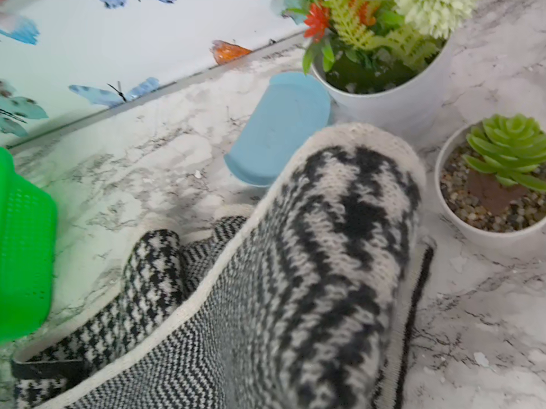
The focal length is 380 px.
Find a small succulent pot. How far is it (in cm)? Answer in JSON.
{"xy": [472, 203], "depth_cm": 29.3}
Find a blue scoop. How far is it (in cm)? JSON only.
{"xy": [292, 110], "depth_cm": 46.7}
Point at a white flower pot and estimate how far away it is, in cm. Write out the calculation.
Pixel: (401, 110)
Opposite edges: (335, 102), (447, 86)
Size in the image = √((447 - 335)² + (102 - 86)²) = 113 px
Actual size ≈ 10.3 cm
Distance = focal length · actual size / size in the image = 380 · 10.3 / 113 = 34.6 cm
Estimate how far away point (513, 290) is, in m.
0.333
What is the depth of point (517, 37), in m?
0.404
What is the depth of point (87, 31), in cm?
51.1
